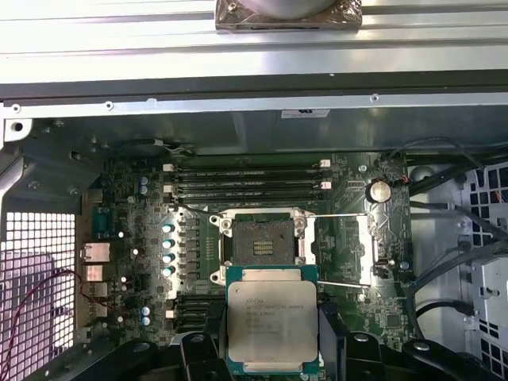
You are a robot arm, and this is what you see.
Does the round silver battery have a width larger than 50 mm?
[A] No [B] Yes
[A] No
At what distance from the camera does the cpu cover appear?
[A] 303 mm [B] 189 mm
[A] 303 mm
